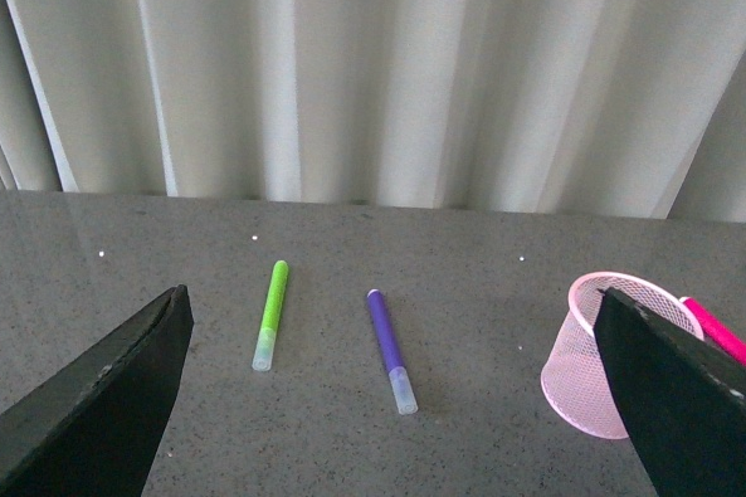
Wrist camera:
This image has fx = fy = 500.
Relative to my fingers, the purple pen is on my right.
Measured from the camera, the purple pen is 43.9 centimetres away.
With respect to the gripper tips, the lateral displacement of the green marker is 7.5 centimetres left.
